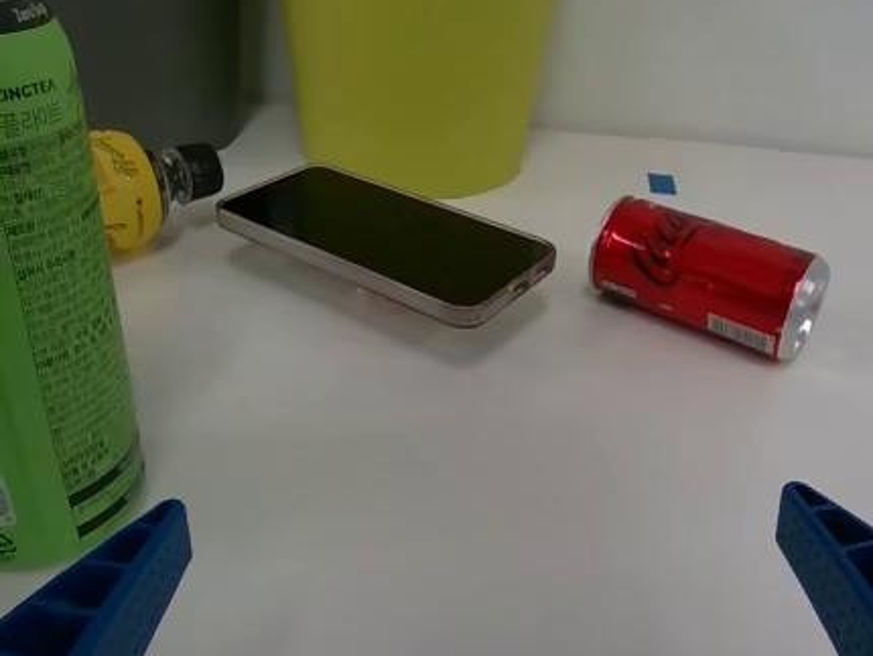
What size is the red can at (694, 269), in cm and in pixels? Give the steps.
Real span ≈ 10.9 cm
Opposite edges: (599, 234), (816, 314)
Apparent span = √((816 - 599)² + (314 - 234)²) = 231 px
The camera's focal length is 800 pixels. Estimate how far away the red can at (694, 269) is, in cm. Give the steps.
Distance from the camera = focal length · real span / apparent span = 800 · 10.9 / 231 = 37.7 cm
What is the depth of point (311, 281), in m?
0.417
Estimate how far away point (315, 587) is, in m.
0.249
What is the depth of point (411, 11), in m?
0.455
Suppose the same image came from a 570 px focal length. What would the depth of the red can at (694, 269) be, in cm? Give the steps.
Distance from the camera = focal length · real span / apparent span = 570 · 10.9 / 231 = 26.9 cm
